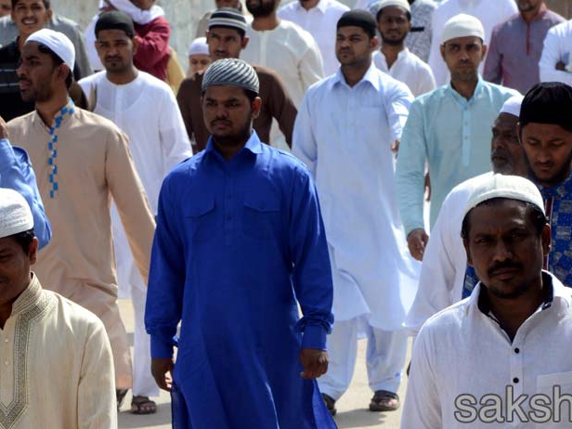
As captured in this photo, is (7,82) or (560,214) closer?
(560,214)

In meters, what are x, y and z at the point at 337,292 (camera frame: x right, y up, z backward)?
(0.30, -0.45, -18.23)

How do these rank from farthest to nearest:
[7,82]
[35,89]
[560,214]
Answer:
[7,82] → [35,89] → [560,214]

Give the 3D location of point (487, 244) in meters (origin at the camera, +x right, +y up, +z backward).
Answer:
(0.51, -0.08, -8.12)

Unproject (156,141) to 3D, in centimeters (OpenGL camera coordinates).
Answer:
(-77, 43, -1879)

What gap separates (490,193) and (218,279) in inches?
153

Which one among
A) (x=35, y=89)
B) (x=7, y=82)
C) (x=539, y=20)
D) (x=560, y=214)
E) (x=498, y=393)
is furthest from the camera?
(x=539, y=20)

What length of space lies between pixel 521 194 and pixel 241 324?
3.98 metres

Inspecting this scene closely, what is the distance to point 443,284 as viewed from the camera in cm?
1168

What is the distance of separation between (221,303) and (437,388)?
4.04 m

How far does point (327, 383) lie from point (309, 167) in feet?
5.01

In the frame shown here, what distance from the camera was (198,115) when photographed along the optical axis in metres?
20.5

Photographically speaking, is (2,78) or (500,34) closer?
(2,78)

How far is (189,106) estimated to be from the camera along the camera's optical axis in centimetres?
2059

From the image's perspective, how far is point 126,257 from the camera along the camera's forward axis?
18.8m

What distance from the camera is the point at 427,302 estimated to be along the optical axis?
462 inches

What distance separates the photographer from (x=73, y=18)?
32.4 meters

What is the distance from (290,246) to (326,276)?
22cm

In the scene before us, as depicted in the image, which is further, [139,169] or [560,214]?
[139,169]

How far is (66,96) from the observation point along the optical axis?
15051mm

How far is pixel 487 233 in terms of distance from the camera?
8.13 metres

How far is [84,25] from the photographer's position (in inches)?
1283

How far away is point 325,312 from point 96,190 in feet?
10.1
